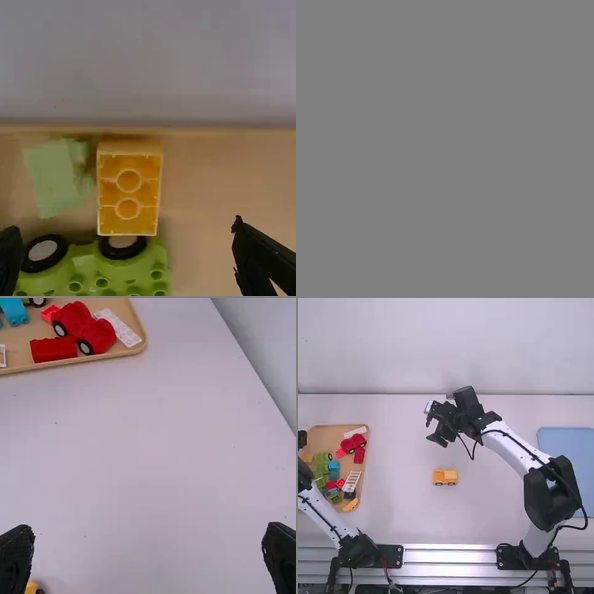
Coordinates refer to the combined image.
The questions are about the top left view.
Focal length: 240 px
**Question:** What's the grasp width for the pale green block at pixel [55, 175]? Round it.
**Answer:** I'd estimate 1 in.

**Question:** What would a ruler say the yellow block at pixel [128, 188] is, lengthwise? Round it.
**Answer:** Maybe 2 in.

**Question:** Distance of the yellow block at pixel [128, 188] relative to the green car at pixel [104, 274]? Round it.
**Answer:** I'd say 2 in.

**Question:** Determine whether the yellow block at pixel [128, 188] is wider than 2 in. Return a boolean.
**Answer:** False

